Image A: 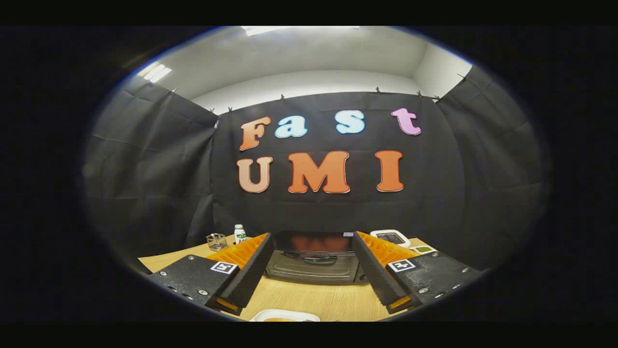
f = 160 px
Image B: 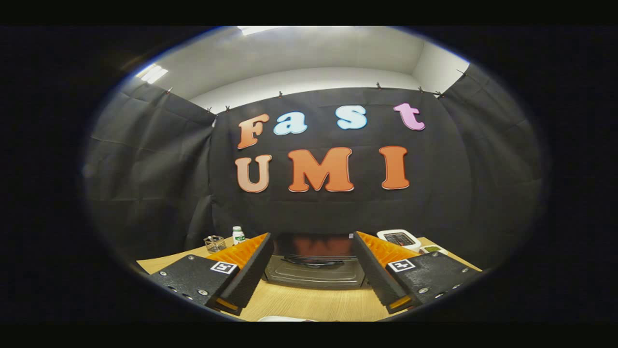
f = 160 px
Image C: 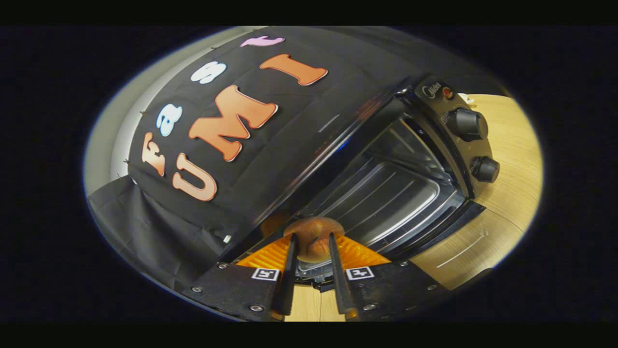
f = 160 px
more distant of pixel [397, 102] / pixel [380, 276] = pixel [397, 102]
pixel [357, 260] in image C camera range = 9.1 cm
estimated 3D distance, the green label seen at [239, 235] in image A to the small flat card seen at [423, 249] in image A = 94.7 cm
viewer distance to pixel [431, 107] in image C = 8.0 cm
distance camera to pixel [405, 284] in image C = 5.1 cm
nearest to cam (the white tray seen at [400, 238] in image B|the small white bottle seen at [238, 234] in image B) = the white tray
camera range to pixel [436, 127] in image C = 8.9 cm
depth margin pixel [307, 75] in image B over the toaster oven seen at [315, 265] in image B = 132.5 cm
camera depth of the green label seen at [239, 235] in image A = 69.1 cm
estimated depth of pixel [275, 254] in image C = 10.1 cm
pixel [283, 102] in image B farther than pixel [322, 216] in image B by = 13.5 cm
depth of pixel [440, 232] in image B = 67.8 cm
